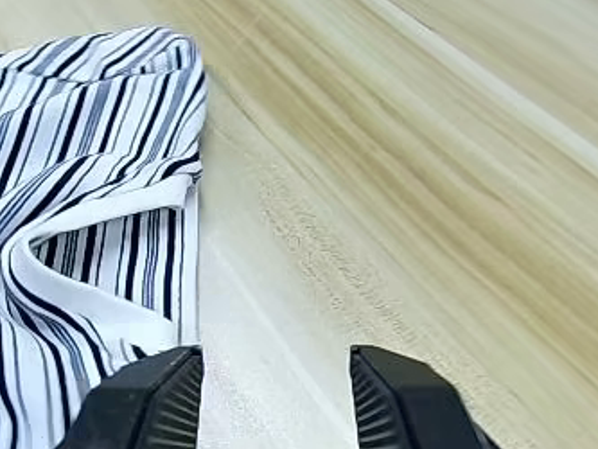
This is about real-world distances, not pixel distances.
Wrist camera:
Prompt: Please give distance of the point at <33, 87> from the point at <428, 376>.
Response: 28.5 cm.

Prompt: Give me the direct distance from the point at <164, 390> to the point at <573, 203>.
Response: 25.1 cm.

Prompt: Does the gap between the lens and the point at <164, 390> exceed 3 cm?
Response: Yes.

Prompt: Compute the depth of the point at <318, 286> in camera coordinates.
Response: 22.7 cm.

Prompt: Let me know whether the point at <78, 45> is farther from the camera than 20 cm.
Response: Yes.

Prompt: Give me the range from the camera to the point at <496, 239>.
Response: 25.3 cm.

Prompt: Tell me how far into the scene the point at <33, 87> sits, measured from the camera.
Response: 29.7 cm.

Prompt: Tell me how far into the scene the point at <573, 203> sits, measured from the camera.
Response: 27.2 cm.

